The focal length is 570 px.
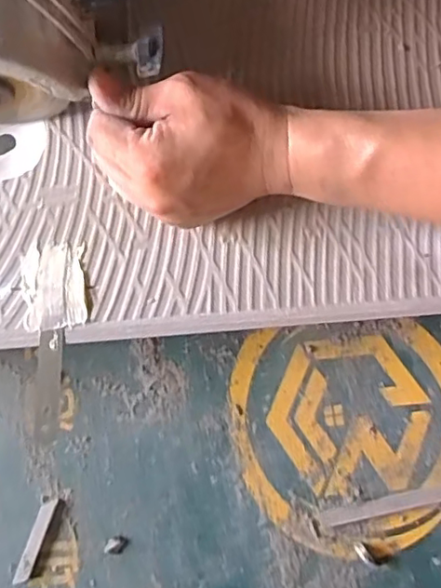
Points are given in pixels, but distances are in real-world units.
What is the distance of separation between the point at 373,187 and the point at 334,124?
0.126 feet

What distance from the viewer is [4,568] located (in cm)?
41.4

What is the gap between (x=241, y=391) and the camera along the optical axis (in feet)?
1.373

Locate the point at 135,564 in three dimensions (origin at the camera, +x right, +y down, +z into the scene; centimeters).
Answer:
(-5.7, 16.6, 41.5)

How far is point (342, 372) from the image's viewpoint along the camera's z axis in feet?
1.373

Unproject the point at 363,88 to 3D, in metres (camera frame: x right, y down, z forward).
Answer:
(0.096, -0.140, 0.364)

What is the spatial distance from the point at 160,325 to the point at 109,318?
0.032 m

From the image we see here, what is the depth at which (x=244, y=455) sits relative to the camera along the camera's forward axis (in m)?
0.417

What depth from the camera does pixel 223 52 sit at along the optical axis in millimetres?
365

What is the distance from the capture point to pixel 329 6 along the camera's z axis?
362mm

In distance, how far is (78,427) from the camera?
1.361 feet

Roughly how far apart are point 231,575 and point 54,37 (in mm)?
352

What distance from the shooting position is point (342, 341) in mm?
419

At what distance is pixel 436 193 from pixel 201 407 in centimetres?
22.1

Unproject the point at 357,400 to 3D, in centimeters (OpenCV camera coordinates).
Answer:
(9.3, 6.6, 42.0)

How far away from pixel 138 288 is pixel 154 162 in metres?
0.098

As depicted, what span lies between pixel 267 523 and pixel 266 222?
0.652ft

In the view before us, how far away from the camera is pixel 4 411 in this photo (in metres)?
0.414
